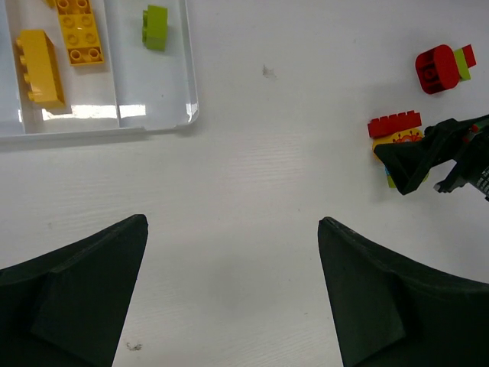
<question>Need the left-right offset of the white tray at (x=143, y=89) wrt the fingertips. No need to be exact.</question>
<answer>4 inches left</answer>
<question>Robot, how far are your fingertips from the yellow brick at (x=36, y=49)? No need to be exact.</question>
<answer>about 10 inches</answer>
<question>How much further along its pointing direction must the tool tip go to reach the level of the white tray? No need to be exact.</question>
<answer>about 8 inches</answer>
